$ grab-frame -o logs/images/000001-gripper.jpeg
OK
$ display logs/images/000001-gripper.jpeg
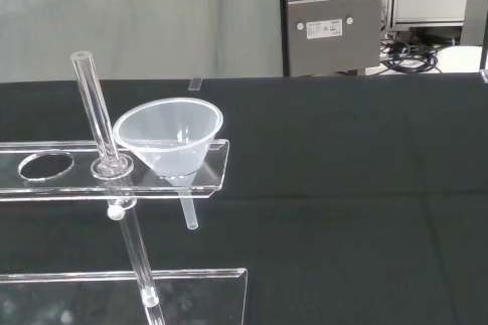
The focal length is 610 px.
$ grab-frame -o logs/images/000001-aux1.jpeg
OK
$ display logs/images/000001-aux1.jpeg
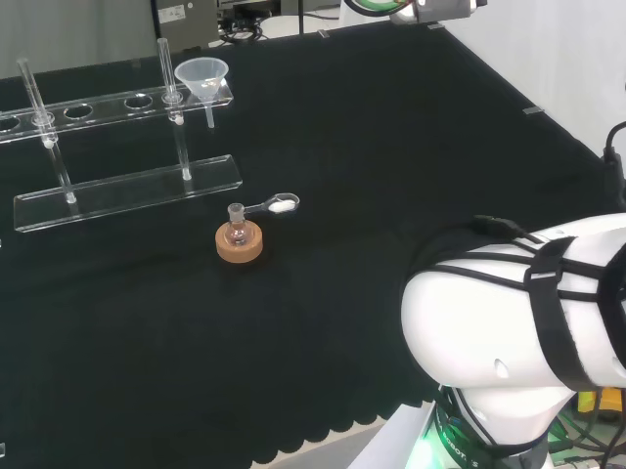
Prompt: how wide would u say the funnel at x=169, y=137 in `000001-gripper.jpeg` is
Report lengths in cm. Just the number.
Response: 7.5

